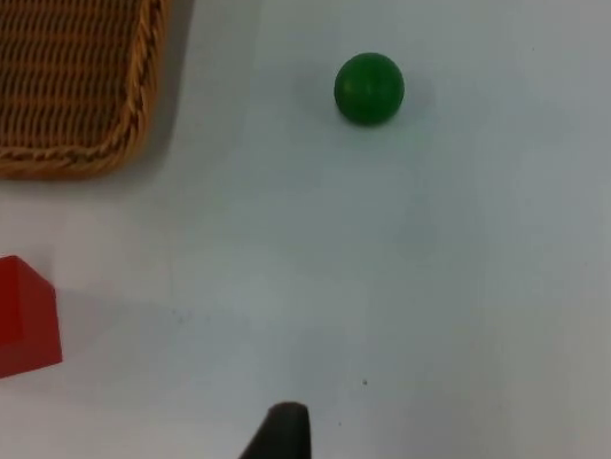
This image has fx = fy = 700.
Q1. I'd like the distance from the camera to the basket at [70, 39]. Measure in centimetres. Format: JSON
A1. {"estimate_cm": 47.4}

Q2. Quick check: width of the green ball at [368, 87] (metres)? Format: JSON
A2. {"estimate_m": 0.043}

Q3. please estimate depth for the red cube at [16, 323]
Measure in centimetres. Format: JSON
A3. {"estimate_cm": 35.7}

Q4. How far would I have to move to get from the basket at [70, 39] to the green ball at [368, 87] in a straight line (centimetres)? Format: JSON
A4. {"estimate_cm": 20.9}

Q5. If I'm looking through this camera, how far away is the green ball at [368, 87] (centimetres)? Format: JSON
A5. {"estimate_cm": 42.5}

